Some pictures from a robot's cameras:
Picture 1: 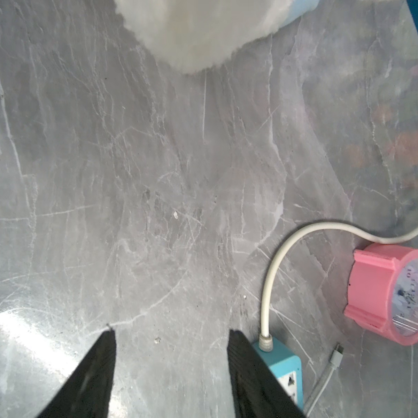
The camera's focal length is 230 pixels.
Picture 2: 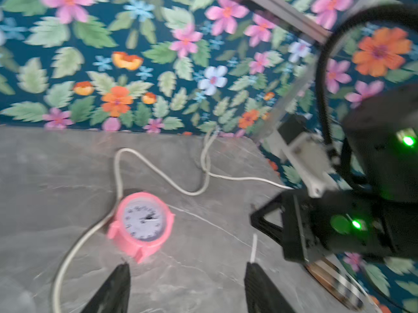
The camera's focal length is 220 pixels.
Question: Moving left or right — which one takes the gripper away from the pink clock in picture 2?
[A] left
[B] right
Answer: [B] right

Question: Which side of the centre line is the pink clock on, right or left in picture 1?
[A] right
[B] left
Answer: [A] right

